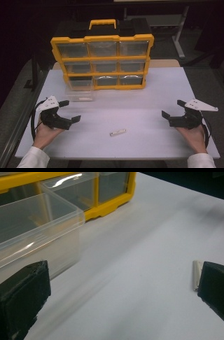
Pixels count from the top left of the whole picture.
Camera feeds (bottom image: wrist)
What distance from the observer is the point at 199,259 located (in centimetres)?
28.6

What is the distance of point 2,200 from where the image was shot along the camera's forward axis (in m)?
0.196

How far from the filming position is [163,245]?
1.014 ft

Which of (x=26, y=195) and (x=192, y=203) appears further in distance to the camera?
(x=192, y=203)

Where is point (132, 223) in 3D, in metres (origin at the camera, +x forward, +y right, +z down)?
(0.356, 0.048, -0.076)

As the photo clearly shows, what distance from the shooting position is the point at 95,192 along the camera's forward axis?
0.317m

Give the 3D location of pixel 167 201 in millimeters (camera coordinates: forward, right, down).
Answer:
(457, 167, -163)

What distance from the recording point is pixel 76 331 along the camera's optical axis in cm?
17.9

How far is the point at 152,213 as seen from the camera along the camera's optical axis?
0.397m

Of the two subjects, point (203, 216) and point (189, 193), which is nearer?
point (203, 216)

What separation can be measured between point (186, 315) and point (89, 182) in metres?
0.279

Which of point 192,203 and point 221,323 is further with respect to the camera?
point 192,203

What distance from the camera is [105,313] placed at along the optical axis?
0.650 feet

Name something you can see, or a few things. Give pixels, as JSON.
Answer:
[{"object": "strip", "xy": [197, 273]}, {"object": "drawer", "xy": [21, 231]}]

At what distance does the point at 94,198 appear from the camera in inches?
12.90

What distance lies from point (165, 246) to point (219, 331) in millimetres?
164

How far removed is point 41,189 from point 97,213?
0.472 feet

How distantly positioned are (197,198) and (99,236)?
0.381 metres
